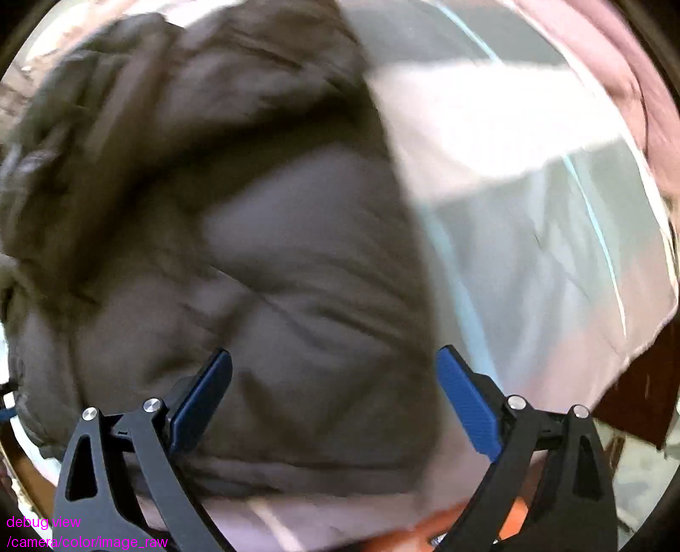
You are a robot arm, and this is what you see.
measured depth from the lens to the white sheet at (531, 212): 18.5 cm
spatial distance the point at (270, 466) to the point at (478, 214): 24.3 cm
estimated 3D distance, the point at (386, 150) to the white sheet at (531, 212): 14.8 cm
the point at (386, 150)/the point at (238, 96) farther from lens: The point at (386, 150)
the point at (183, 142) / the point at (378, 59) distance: 21.2 cm
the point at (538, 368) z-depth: 16.9 cm
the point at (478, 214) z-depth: 18.8 cm
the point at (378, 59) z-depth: 20.1 cm
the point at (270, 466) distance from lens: 13.5 cm
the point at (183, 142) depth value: 14.6 cm
